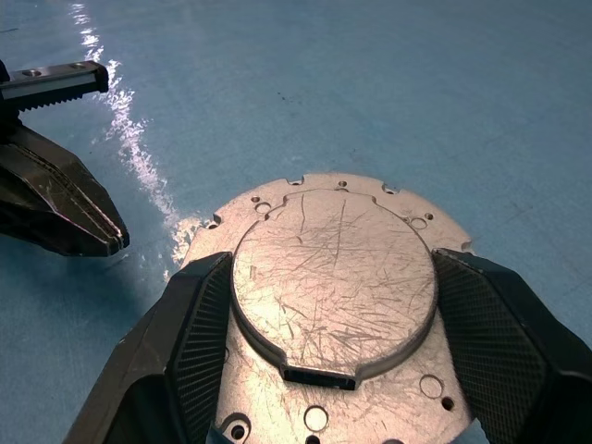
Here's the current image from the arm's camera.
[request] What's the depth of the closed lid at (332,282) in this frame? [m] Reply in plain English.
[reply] The closed lid at (332,282) sits 0.097 metres from the camera.
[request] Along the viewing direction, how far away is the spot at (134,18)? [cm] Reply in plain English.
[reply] In camera coordinates, the spot at (134,18) has a depth of 31.6 centimetres.
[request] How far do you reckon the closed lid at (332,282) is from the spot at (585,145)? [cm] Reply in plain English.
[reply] The 3D distance between the closed lid at (332,282) and the spot at (585,145) comes to 18.9 centimetres.
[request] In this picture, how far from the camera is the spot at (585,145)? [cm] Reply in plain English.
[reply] Looking through the camera, the spot at (585,145) is about 19.7 centimetres away.
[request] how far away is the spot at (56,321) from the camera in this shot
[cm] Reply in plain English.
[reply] Relative to the camera, the spot at (56,321) sits at a depth of 13.8 centimetres.
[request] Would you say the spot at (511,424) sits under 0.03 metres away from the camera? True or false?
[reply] False
